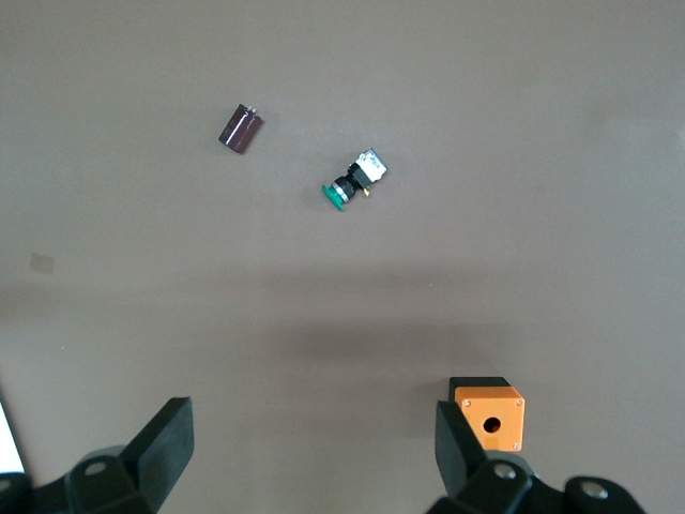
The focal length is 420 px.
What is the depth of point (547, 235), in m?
0.536
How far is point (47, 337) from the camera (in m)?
0.554
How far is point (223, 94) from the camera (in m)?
0.510
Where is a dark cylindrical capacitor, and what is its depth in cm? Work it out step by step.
Location: (243, 123)
Endpoints: (228, 147), (253, 109)
Apparent size = √((253 - 228)² + (147 - 109)²) = 45 px
True size ≈ 5.4 cm
Distance = focal length × true size / apparent size = 420 × 5.4 / 45 = 50.4 cm
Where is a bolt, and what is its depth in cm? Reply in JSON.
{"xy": [591, 487], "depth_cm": 9.6}
